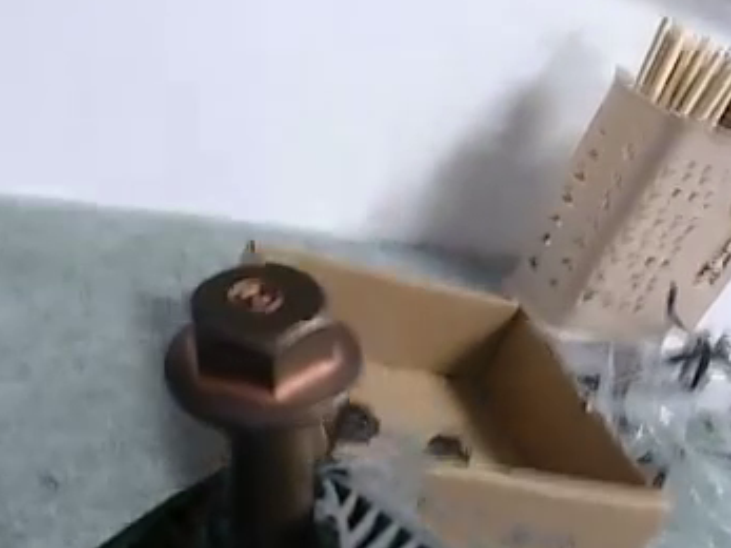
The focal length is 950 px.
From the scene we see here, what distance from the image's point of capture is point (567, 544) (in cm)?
35.3

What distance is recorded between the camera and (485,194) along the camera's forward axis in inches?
27.77

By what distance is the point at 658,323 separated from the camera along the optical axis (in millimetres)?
765

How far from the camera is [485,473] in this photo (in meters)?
0.33

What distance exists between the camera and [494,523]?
1.103 feet

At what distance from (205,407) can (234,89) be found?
0.45 m

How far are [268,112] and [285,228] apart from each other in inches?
3.09

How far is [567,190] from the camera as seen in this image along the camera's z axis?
2.322 feet

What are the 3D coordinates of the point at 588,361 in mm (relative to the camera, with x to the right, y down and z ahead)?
(146, 58, 633)

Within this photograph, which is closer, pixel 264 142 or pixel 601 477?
pixel 601 477

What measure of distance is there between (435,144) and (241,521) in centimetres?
55.2

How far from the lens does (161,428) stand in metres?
0.36

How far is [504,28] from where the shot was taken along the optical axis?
0.64 metres

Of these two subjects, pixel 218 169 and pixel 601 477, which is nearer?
pixel 601 477

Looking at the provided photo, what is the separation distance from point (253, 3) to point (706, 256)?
41.3 cm

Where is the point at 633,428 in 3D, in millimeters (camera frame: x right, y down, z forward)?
(152, 88, 547)

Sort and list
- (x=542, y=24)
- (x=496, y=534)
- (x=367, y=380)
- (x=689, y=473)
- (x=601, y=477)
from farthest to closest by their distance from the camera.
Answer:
(x=542, y=24) > (x=689, y=473) > (x=367, y=380) > (x=601, y=477) > (x=496, y=534)

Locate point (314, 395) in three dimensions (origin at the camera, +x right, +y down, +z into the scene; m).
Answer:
(-0.006, 0.014, 0.108)

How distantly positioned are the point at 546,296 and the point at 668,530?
0.919 ft

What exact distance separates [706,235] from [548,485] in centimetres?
44.4

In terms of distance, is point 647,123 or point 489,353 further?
point 647,123

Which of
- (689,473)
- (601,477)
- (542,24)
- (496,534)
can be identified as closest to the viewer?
(496,534)

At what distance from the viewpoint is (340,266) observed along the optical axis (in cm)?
44.0
